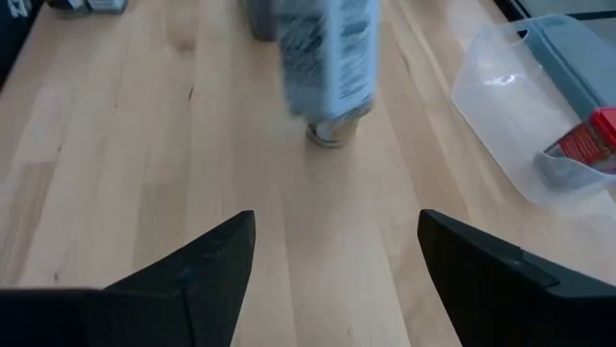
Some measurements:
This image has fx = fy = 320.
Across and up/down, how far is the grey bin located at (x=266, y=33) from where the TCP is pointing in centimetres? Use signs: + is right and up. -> (-7.0, 8.5)
